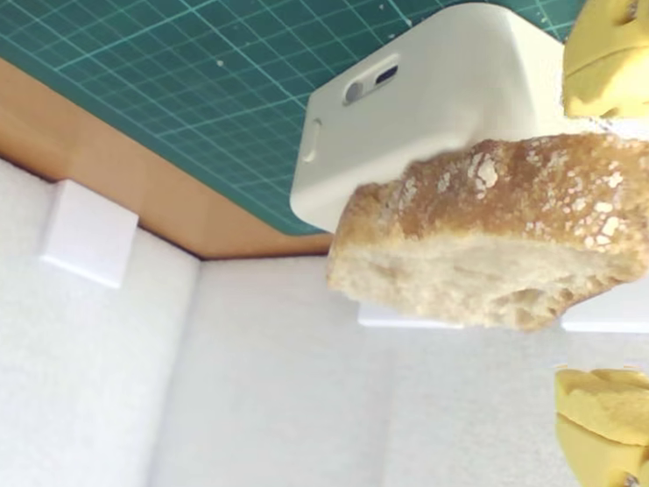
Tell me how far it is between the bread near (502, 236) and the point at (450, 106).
roughly 0.055 m
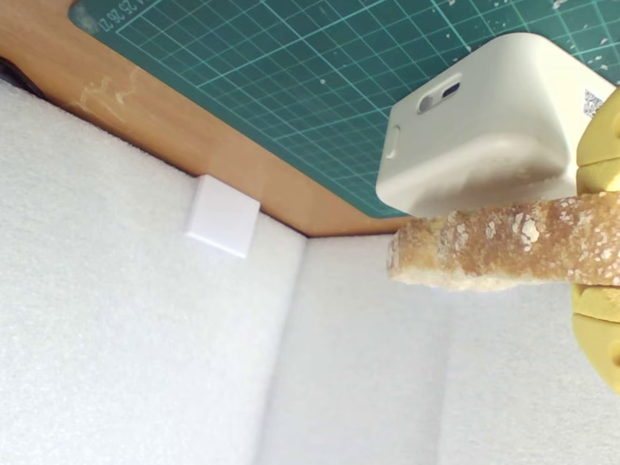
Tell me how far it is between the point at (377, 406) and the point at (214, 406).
roughly 0.170 m
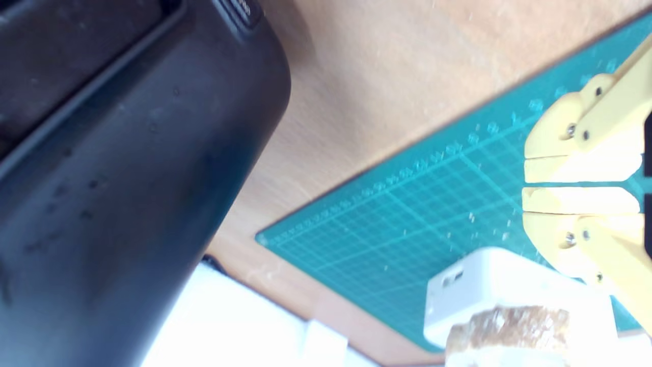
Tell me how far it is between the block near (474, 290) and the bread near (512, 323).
roughly 0.055 m
